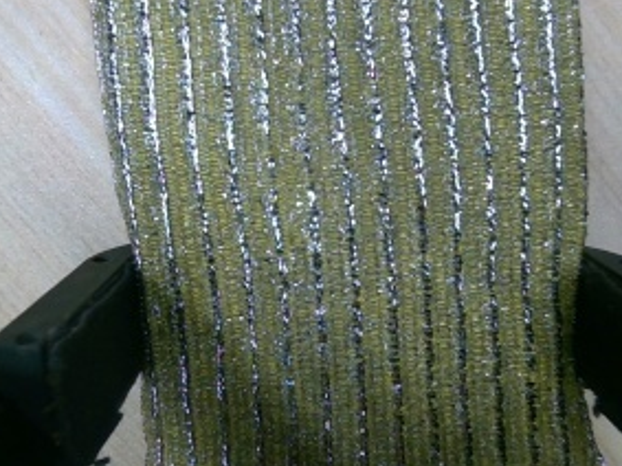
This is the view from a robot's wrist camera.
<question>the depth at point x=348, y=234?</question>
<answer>3.1 inches</answer>
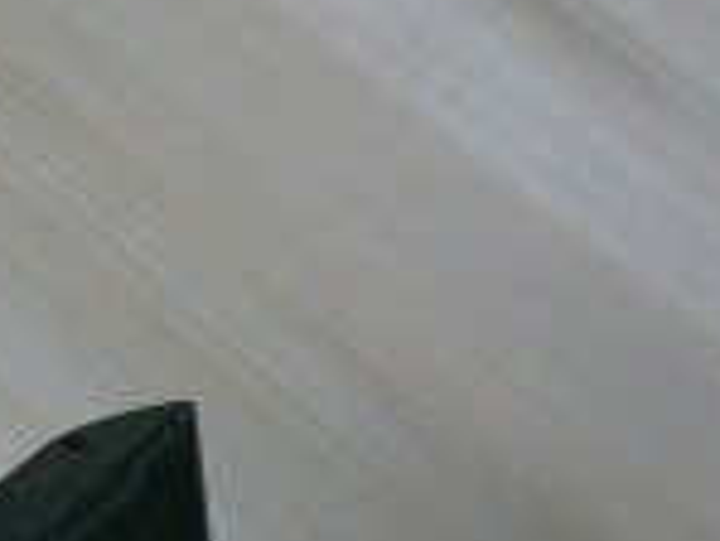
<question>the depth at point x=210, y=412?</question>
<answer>7.0 inches</answer>
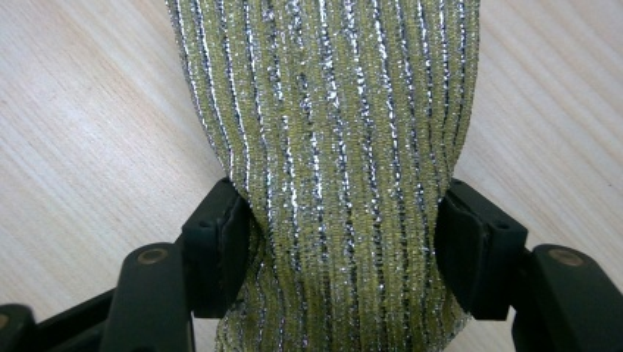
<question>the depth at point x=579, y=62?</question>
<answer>5.3 inches</answer>
